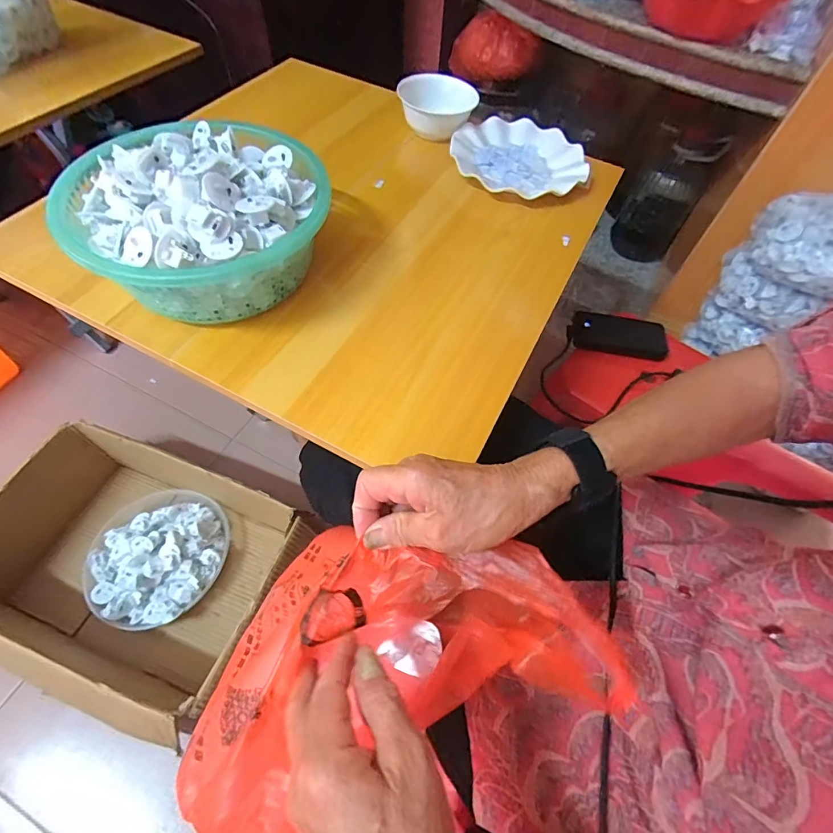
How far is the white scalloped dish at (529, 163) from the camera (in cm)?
62.4
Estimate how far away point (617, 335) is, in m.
0.770
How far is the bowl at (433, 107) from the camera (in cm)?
65.7
